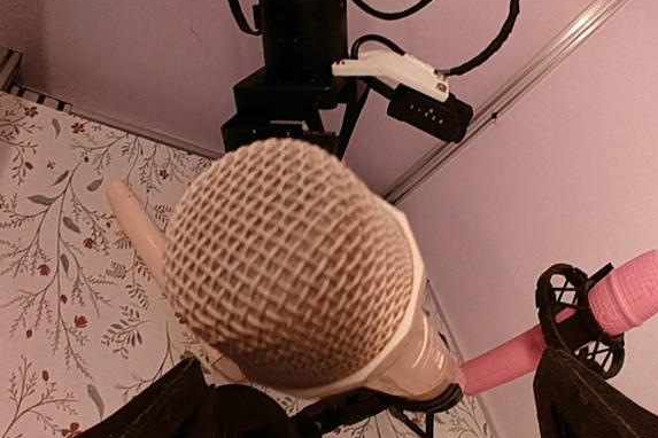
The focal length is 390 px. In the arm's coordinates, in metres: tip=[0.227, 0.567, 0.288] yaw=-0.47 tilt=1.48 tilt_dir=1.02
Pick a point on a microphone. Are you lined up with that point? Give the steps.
Microphone: at (641, 287)
Going straight down, the gripper lands: below the picture
Gap right in the picture ≈ 0.176 m
Gap up in the picture ≈ 0.083 m
Picture right, in the arm's axes = (cos(yaw), sin(yaw)) = (cos(-0.47), sin(-0.47)) = (0.892, -0.453)
Picture up, in the arm's axes = (-sin(yaw), cos(yaw)) = (0.453, 0.892)
Move = gap right · picture right + gap up · picture up = 0.176 · (0.892, -0.453) + 0.083 · (0.453, 0.892) = (0.195, -0.006) m
New position = tip + move = (0.227, 0.567) + (0.195, -0.006) = (0.422, 0.561) m
Distance to move = √(0.195² + (-0.006)²) = 0.195 m
Lined up (within 0.02 m)? 0.195 ≥ 0.02, so no
